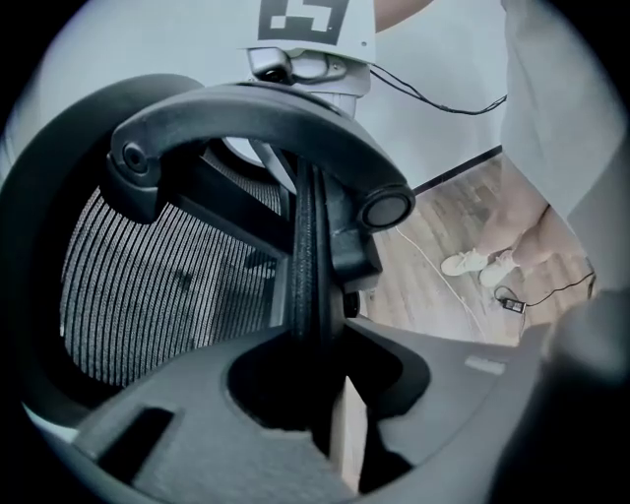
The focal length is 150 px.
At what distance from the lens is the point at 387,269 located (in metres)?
1.021

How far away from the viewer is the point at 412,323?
2.571 feet

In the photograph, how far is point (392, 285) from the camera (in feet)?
3.139

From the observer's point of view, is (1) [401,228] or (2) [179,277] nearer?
(2) [179,277]

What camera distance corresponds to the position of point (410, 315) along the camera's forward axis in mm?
810

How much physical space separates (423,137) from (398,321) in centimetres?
120.9

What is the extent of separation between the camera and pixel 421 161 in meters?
0.818

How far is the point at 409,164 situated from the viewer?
84.0 cm

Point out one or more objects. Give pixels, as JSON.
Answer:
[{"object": "mesh", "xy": [148, 286]}]

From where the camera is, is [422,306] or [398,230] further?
[398,230]

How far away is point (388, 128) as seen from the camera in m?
0.673

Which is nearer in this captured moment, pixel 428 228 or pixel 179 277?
pixel 179 277

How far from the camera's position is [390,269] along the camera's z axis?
1.005 metres

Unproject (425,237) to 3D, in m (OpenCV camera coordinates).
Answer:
(0.755, -0.085, 0.899)

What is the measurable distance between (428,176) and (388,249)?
0.650 m

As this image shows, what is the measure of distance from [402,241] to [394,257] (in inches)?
5.22

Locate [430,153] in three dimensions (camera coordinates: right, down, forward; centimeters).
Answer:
(77.5, -66.4, 76.1)

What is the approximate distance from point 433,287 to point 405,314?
248mm
